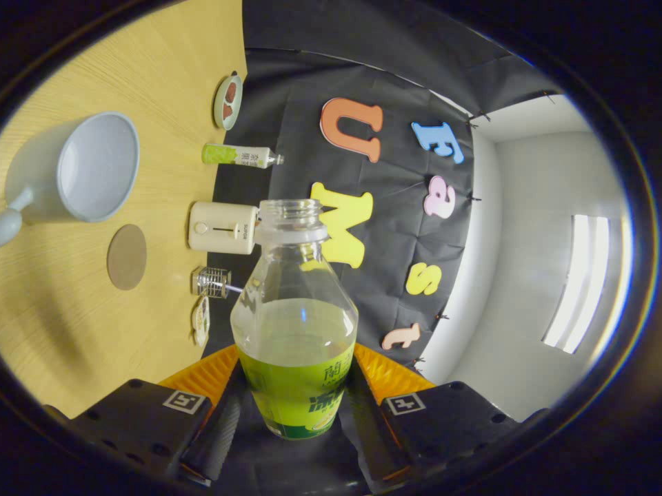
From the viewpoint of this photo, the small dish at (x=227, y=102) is 46.0 centimetres away.
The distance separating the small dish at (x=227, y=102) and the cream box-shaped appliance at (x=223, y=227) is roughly 45.0 centimetres.
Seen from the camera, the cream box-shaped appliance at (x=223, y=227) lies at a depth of 46.2 centimetres.
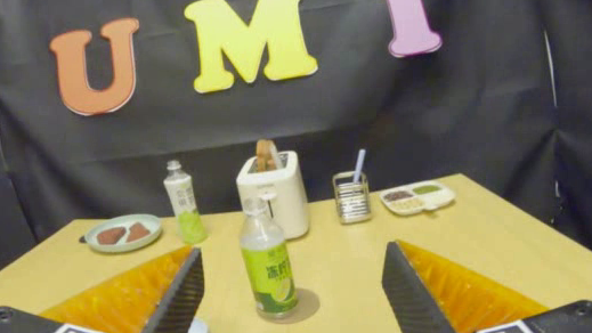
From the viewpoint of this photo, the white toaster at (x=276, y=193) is 70.8 centimetres away.
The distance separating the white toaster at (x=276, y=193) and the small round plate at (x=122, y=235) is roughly 41.0 centimetres.
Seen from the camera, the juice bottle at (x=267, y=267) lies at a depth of 45.8 centimetres.
